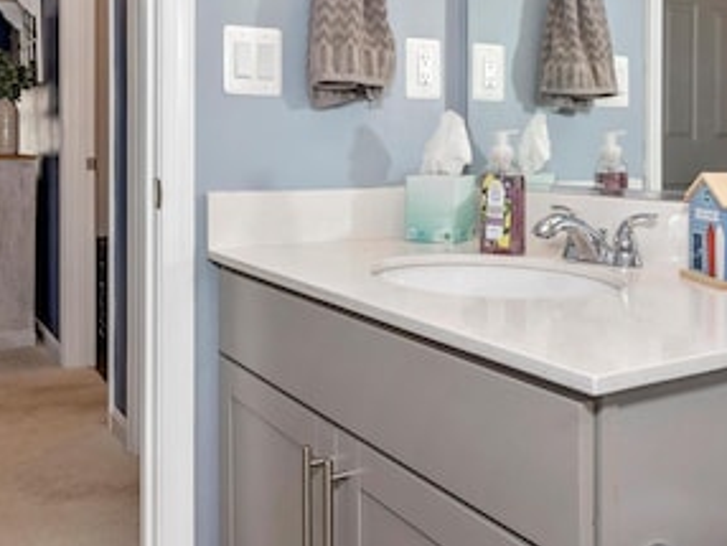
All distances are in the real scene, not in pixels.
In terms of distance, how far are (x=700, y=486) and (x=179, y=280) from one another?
3.21 feet

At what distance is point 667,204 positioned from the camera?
142cm

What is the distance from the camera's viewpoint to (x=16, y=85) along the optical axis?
433cm

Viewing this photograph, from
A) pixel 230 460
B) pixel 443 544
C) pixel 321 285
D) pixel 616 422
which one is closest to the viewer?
pixel 616 422

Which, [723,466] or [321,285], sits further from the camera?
[321,285]

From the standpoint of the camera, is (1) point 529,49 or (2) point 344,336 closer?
(2) point 344,336

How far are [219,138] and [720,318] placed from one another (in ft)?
3.12

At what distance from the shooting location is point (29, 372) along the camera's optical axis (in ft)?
12.4

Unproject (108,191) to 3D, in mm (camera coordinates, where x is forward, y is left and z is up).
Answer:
(3620, 1085, 359)

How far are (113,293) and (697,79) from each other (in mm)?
2414

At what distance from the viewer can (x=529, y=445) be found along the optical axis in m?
0.85

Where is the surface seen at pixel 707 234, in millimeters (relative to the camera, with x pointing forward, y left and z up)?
(1201, -491, 58)

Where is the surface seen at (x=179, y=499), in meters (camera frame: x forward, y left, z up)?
(1.61, 0.33, -0.39)

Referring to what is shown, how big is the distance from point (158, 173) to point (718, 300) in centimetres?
95

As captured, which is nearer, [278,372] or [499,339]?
[499,339]

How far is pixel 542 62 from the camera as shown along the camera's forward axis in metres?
1.70

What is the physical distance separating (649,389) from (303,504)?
25.6 inches

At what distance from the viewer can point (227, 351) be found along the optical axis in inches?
61.8

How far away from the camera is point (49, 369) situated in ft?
12.6

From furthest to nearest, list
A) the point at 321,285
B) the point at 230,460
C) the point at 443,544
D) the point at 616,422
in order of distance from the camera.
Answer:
the point at 230,460 → the point at 321,285 → the point at 443,544 → the point at 616,422

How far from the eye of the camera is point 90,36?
3.68m

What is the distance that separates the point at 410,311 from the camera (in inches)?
39.9

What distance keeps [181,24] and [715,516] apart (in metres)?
1.14
